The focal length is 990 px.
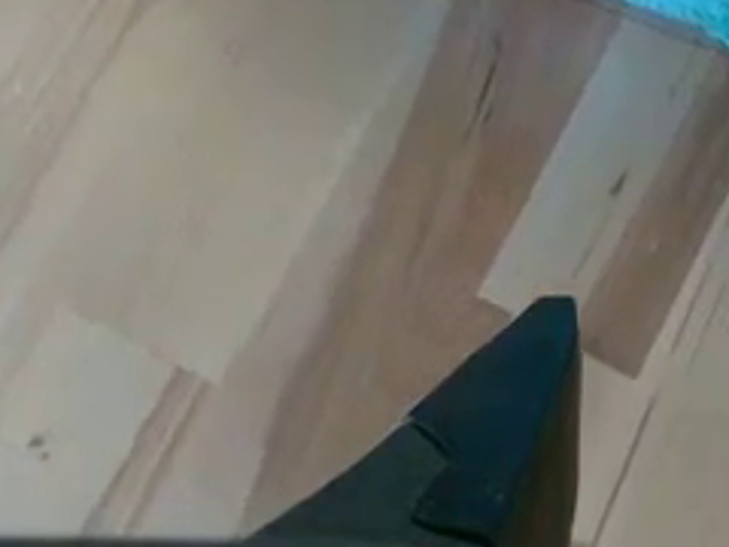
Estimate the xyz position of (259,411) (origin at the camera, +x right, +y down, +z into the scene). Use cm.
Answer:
(-2.3, 3.2, 24.8)

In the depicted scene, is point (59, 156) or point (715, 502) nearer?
point (715, 502)

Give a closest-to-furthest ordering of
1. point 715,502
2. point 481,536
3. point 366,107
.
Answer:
point 481,536 → point 715,502 → point 366,107

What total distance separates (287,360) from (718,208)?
0.364 ft

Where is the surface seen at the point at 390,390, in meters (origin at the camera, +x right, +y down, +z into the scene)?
(0.007, 0.028, 0.243)

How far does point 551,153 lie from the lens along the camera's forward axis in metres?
0.241

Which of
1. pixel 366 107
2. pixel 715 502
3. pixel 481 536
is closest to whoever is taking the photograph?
pixel 481 536

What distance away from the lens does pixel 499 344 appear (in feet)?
0.296

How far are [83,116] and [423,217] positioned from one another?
0.089m

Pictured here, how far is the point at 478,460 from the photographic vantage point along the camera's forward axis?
0.070m

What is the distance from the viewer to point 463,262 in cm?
24.3

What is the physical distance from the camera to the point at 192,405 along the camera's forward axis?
9.89 inches

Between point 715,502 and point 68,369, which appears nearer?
point 715,502

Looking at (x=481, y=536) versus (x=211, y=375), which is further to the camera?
(x=211, y=375)

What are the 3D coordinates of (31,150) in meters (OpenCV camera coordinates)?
(-0.080, -0.031, 0.264)

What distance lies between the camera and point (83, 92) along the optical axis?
0.865ft

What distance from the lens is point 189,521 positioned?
0.249m

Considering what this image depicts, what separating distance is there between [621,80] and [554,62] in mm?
18

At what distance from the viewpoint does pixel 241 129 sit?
25.6cm

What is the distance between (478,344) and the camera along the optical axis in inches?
9.46

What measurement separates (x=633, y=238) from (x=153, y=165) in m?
0.120

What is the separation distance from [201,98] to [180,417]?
7.8 centimetres

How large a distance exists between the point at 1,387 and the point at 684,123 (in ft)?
0.578
